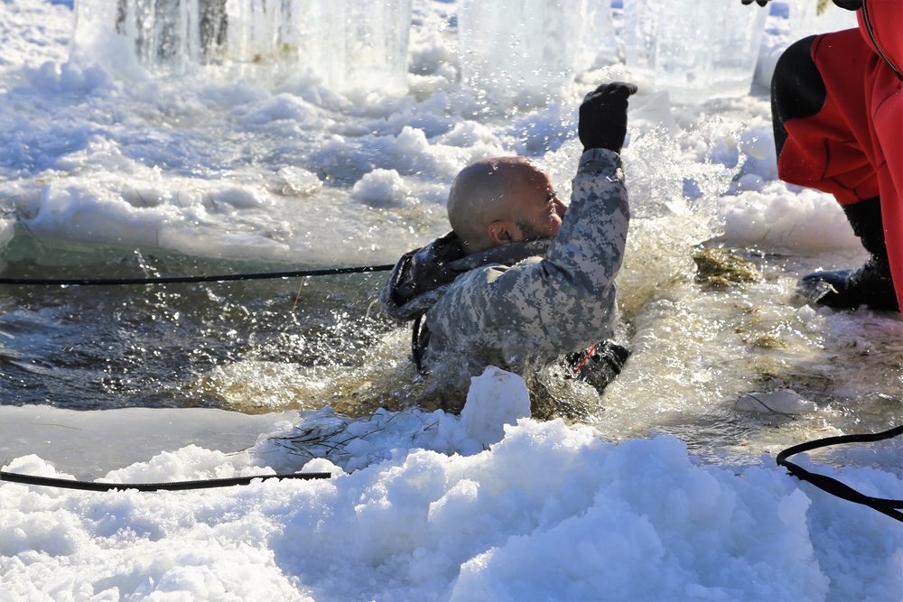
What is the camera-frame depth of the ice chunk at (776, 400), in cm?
512.9
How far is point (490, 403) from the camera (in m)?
4.43
